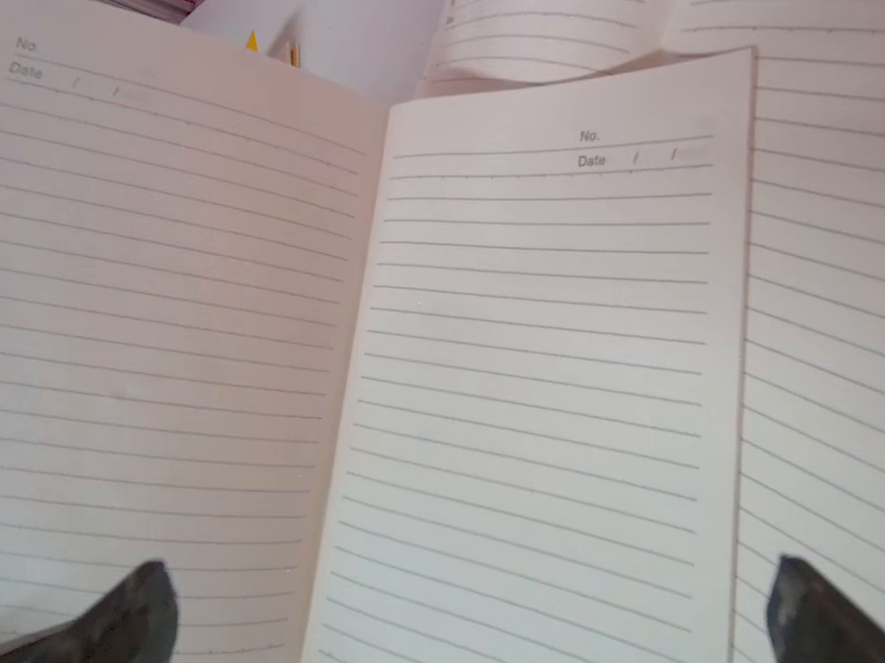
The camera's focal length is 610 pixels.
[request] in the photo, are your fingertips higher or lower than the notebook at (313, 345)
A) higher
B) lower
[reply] B) lower
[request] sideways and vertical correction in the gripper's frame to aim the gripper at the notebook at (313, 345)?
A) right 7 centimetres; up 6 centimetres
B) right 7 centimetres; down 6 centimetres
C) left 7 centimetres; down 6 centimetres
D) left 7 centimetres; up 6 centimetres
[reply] C) left 7 centimetres; down 6 centimetres
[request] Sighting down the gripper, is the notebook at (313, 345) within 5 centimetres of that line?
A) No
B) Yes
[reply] A) No
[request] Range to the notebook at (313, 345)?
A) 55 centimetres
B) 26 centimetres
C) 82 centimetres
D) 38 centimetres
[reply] B) 26 centimetres
